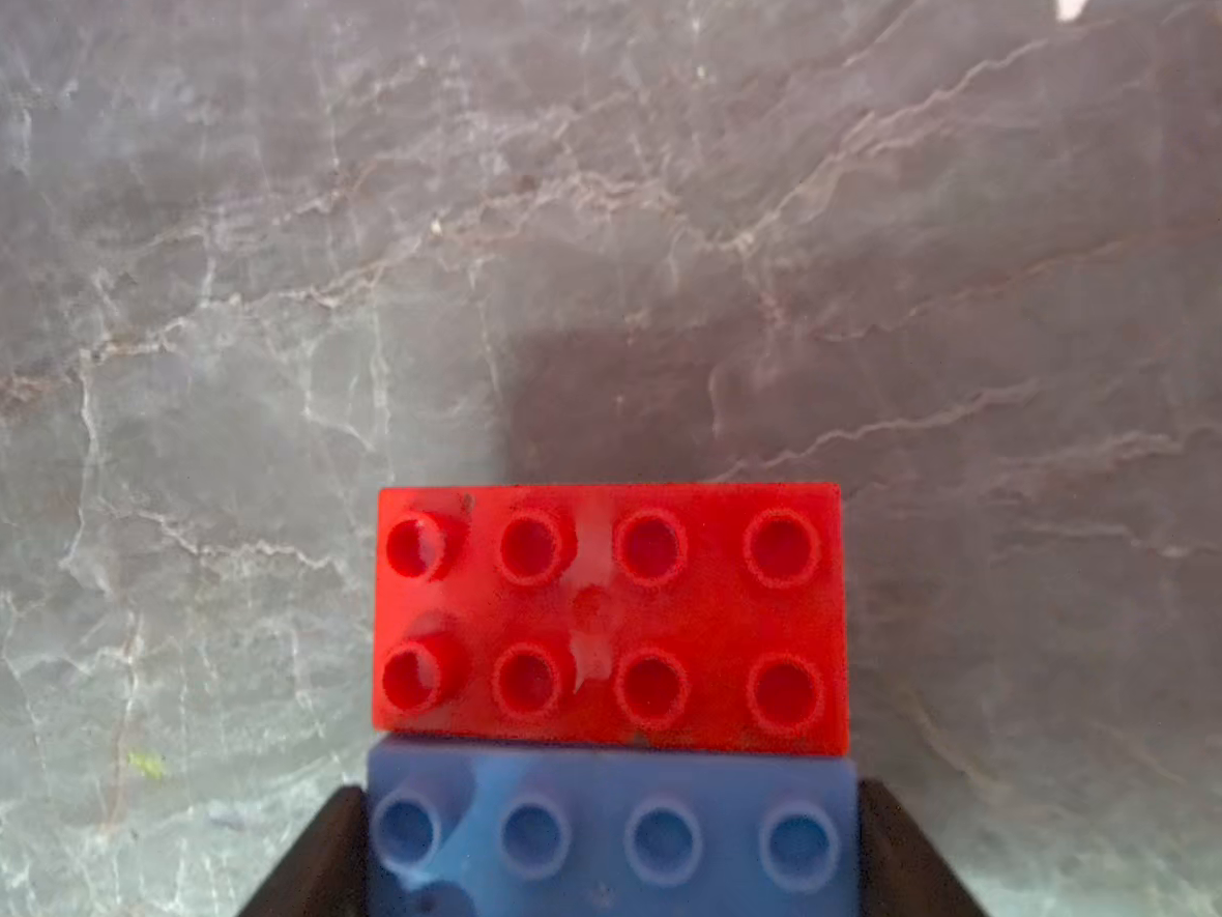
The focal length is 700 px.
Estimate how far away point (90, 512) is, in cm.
15.2
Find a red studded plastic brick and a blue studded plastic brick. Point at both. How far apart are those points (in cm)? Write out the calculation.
Red studded plastic brick: at (580, 614), depth ≈ 9.0 cm
Blue studded plastic brick: at (587, 886), depth ≈ 8.5 cm
Difference across the image ≈ 2.9 cm
Depth difference = 9.0 − 8.5 = 0.5 cm
Total distance = √(difference across the image² + depth difference²) = √(2.9² + 0.5²) = 2.9 cm
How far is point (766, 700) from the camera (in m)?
0.085
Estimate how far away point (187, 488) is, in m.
0.148
